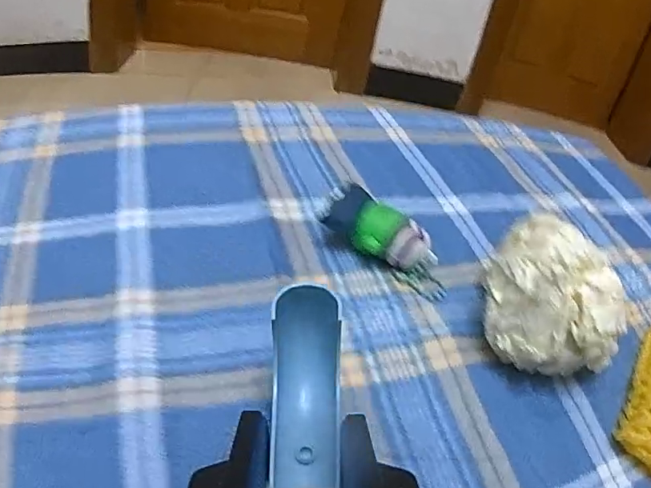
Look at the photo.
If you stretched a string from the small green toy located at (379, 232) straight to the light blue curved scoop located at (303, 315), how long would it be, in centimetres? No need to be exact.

approximately 8 cm

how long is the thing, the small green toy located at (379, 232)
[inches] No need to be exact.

approximately 2 in

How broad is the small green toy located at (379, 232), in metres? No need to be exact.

approximately 0.02 m

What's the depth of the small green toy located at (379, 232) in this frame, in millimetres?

approximately 191 mm

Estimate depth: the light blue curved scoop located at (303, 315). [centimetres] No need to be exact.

approximately 13 cm

